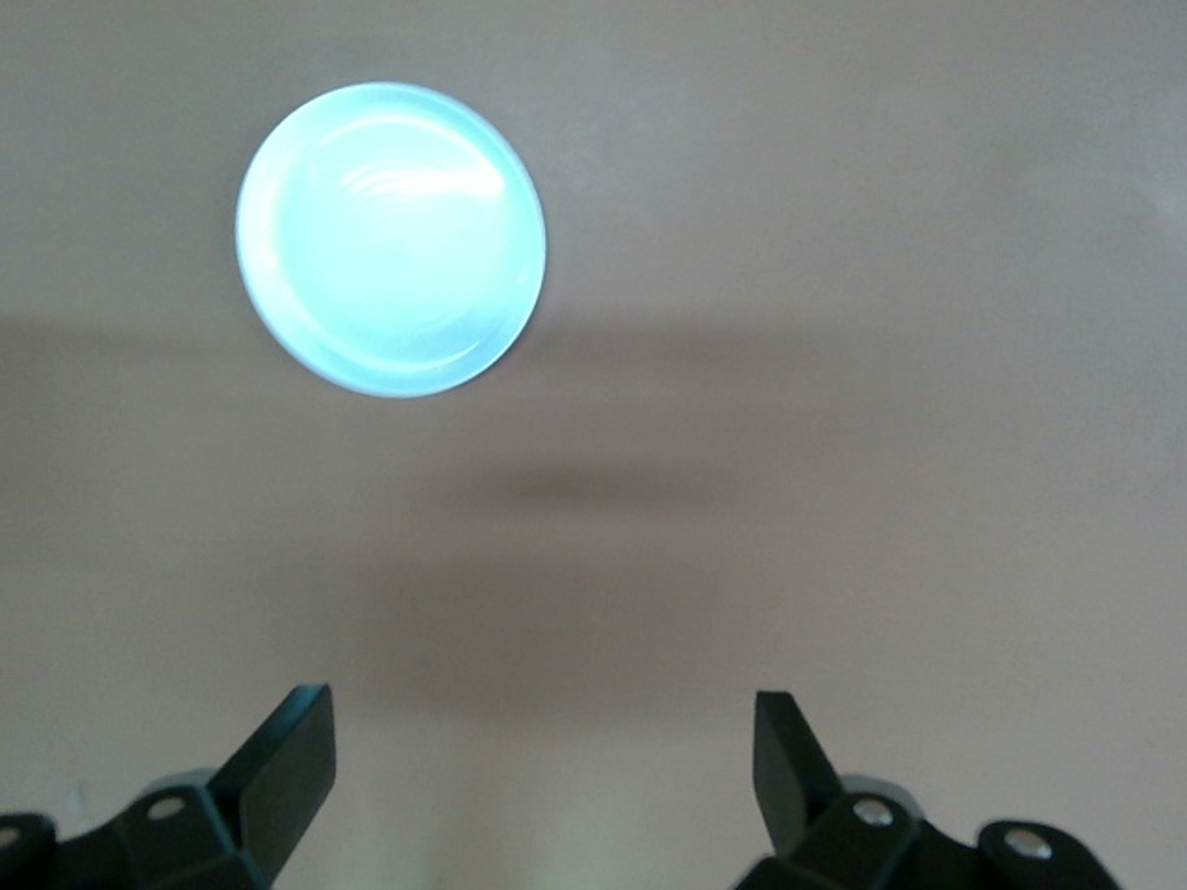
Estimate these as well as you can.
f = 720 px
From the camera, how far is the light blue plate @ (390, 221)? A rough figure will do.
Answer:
approximately 45 cm
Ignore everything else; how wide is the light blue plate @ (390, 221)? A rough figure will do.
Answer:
approximately 19 cm
